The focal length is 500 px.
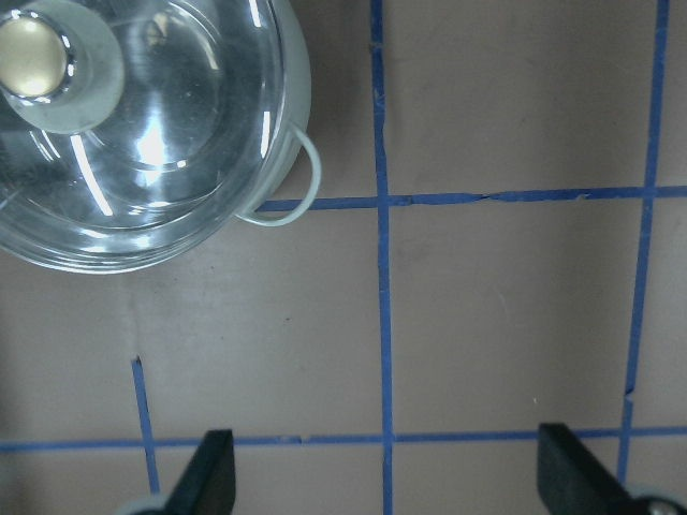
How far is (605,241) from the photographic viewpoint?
0.452 metres

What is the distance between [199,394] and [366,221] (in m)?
0.241

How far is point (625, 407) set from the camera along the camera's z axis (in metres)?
0.488

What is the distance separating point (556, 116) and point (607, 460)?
34.7cm

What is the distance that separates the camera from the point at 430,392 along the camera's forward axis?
0.489 m

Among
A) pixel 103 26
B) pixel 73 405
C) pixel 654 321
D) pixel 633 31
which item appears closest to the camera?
pixel 103 26

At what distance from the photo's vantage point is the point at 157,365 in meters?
0.490

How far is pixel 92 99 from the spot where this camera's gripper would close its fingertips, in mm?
230

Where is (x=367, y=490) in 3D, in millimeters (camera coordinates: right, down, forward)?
(18, 246, 515)

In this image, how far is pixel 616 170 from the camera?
0.438m

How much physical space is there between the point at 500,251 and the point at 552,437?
335mm

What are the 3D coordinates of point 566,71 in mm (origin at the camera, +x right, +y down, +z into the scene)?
(184, -156, 421)

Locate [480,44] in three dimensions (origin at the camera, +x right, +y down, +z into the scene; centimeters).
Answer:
(11.0, -17.7, 41.8)

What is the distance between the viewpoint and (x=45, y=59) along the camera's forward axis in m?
0.241

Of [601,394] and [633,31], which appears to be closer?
[633,31]

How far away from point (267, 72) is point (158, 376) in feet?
1.082

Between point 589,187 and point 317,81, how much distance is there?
25.9 centimetres

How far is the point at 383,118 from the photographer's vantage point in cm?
43.3

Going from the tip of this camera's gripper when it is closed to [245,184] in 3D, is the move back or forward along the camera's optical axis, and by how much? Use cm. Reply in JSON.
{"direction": "forward", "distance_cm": 15.8}

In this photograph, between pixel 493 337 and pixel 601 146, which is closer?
pixel 601 146

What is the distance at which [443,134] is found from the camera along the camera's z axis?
0.435 meters

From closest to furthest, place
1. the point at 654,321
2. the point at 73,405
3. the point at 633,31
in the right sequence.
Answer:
the point at 633,31, the point at 654,321, the point at 73,405

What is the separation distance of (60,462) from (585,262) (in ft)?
1.856

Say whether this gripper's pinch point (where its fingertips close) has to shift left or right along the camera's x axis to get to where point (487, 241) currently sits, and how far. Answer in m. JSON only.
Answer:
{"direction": "right", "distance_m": 0.116}

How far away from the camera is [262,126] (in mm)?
318

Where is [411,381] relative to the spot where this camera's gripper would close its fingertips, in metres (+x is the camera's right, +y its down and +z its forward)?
(0.050, 0.065, 0.327)

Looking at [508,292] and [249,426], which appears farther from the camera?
[249,426]
